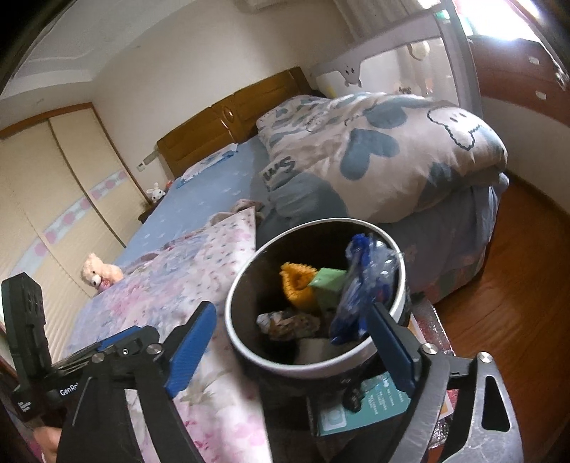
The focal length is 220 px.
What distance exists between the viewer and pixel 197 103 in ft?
6.10

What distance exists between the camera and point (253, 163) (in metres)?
1.19

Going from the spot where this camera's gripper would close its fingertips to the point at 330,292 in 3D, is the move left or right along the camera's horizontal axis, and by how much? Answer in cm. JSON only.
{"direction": "right", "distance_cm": 4.2}

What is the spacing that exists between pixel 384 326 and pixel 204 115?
8.162 ft

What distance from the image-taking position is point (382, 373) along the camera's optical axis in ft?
0.55

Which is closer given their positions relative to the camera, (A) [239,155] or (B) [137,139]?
(A) [239,155]

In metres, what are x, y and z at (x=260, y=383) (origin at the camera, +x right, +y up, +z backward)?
(-0.029, -0.136, -0.182)

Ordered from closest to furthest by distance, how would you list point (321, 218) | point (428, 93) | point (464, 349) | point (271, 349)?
1. point (271, 349)
2. point (321, 218)
3. point (464, 349)
4. point (428, 93)

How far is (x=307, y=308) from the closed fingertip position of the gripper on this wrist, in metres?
0.16

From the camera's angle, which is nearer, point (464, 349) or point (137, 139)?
point (464, 349)

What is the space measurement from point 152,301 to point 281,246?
0.962 ft

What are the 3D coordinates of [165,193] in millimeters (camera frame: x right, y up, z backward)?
(-1441, 592, -2203)

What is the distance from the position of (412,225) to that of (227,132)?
2197 mm

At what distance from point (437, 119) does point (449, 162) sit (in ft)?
0.40

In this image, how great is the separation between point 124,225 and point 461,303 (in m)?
2.79

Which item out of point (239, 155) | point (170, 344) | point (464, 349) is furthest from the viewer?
point (239, 155)

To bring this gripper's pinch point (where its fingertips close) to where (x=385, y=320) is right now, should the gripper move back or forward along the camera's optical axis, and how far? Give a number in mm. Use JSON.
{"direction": "back", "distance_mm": 30}

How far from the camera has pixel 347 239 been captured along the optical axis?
0.28m

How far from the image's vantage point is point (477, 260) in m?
0.47

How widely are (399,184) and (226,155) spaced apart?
1.81 metres

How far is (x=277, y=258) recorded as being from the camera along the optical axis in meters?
0.31

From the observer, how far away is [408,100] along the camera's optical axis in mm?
424

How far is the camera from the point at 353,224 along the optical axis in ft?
0.88

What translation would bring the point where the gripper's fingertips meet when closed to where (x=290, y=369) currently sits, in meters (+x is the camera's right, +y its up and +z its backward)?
(0.000, -0.063, -0.025)

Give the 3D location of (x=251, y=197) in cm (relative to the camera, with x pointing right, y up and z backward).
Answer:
(-14.0, 17.3, -78.4)

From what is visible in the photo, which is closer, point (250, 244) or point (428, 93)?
point (250, 244)

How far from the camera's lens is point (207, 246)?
1.432 feet
